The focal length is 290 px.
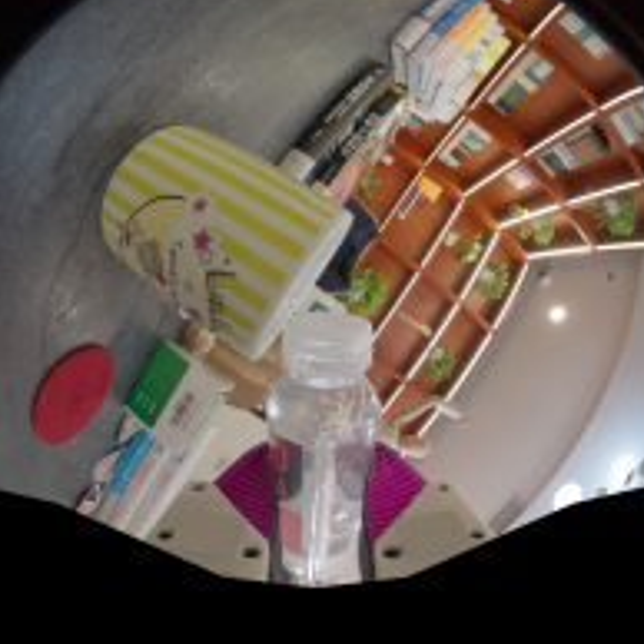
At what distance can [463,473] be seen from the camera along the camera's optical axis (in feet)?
5.62

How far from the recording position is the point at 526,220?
65.63 inches

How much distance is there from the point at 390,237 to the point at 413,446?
2.14m

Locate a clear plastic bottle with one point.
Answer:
[330, 453]

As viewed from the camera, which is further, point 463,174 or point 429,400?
point 463,174

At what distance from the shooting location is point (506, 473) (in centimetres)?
136.9

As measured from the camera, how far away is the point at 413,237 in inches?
87.99

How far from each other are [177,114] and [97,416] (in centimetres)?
23.3

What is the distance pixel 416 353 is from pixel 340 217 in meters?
2.39

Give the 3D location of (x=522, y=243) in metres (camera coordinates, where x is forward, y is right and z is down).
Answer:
(2.112, 1.846, -0.717)

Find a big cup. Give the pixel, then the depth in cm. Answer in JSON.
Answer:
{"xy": [217, 243], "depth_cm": 8.5}

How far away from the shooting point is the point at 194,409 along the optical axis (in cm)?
22.9

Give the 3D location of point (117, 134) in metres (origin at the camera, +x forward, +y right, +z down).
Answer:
(0.071, -0.078, -0.073)

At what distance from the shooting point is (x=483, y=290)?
210.4cm

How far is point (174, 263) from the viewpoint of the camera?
0.09 meters

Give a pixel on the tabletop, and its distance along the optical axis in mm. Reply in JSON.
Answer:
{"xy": [117, 313], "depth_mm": 151}

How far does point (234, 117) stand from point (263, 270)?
11.9cm

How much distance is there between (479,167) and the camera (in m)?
1.80

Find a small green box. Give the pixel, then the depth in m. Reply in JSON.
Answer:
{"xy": [164, 383], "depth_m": 0.229}

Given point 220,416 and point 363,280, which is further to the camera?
point 363,280

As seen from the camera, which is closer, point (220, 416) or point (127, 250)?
point (127, 250)
